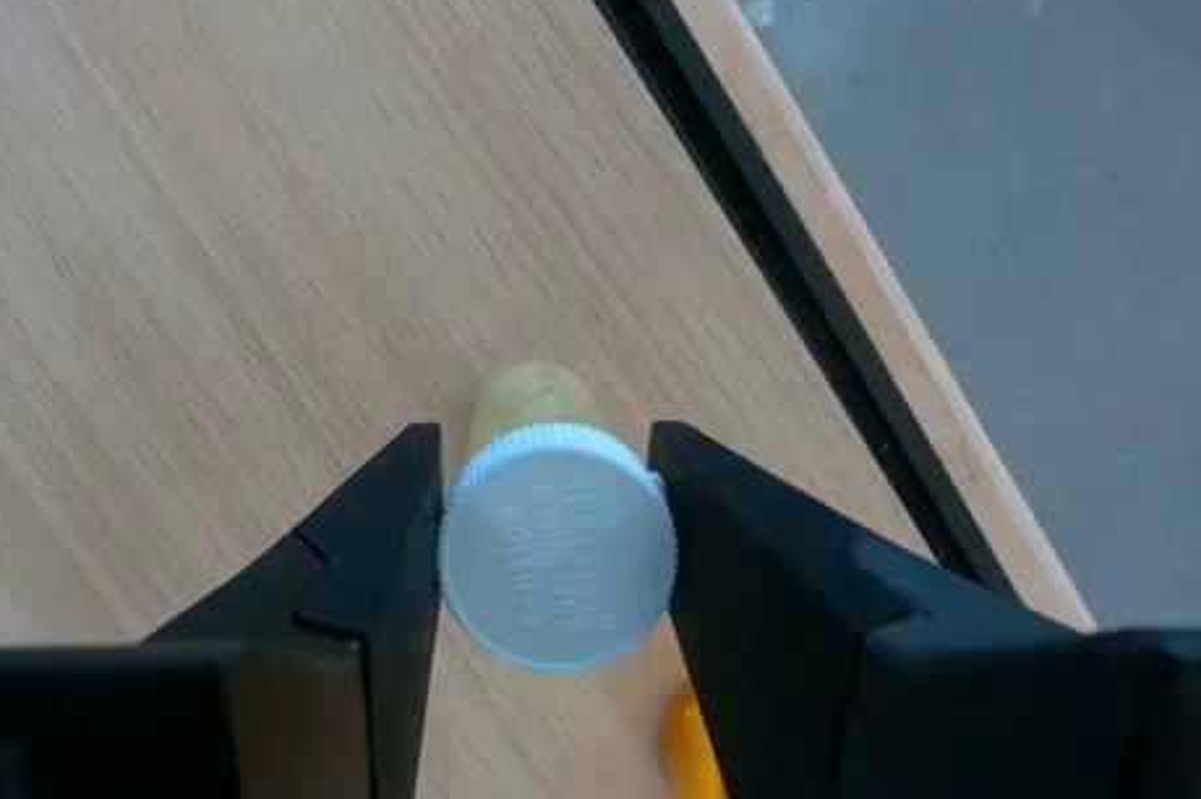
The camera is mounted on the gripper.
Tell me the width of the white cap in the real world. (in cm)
2.5 centimetres
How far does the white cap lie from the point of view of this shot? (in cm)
9.1 centimetres
